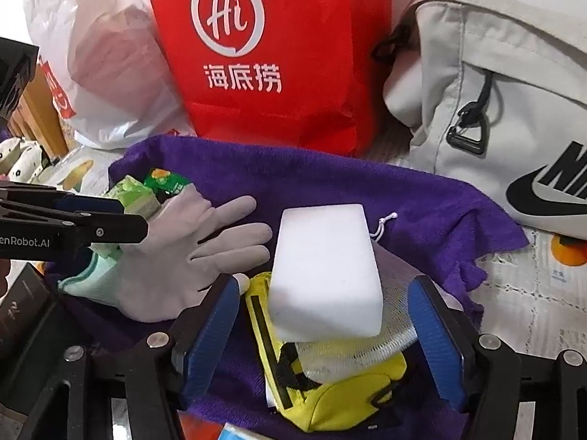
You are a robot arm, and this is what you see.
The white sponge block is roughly 50 mm across.
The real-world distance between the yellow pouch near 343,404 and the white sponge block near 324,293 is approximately 59 mm.
